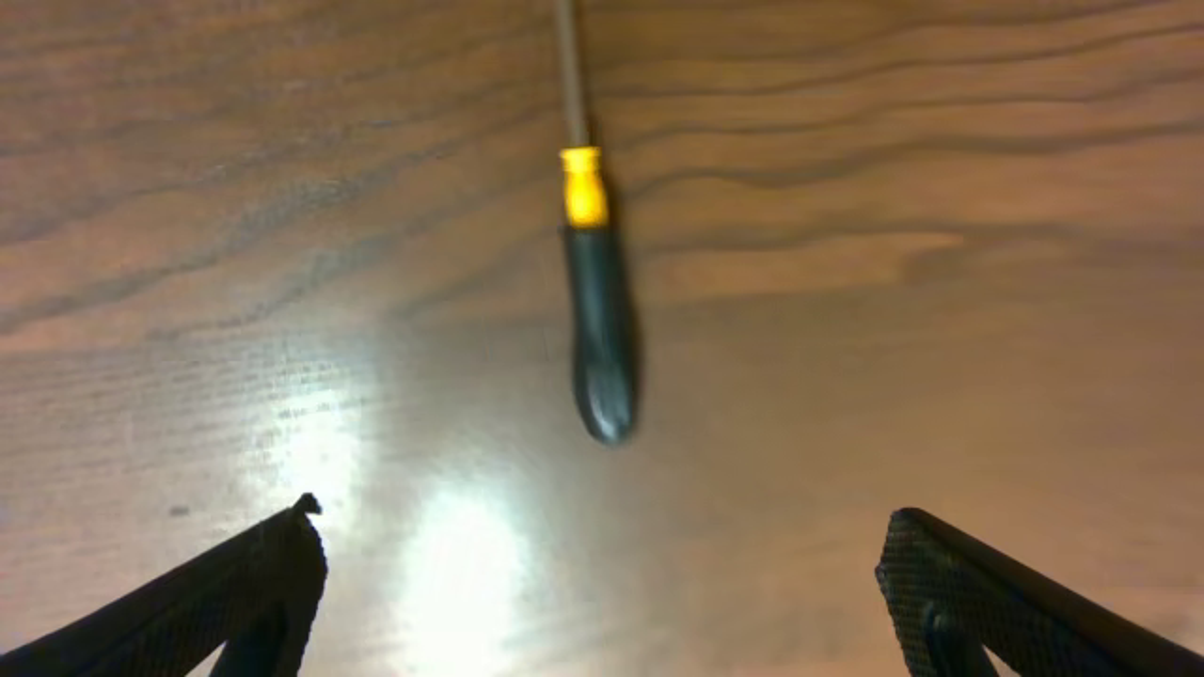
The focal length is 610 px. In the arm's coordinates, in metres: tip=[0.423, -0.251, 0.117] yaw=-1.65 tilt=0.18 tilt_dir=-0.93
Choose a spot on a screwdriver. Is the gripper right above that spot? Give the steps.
Screwdriver: pixel (604, 318)
Going straight down, the gripper lands at: (550, 327)
Error right in the image ≈ 0.018 m
Error up in the image ≈ 0.006 m
Image right, in the arm's axes = (cos(yaw), sin(yaw)) = (cos(-1.65), sin(-1.65)) = (-0.079, -0.997)
Image up, in the arm's axes = (-sin(yaw), cos(yaw)) = (0.997, -0.079)
Move = error right × image right + error up × image up = 0.018 × (-0.079, -0.997) + 0.006 × (0.997, -0.079) = (0.005, -0.018) m
Target = tip + move = (0.423, -0.251) + (0.005, -0.018) = (0.428, -0.269) m
Length of the move = √(0.005² + (-0.018)²) = 0.019 m
Lined up (within 0.02 m)? 0.019 < 0.02, so yes
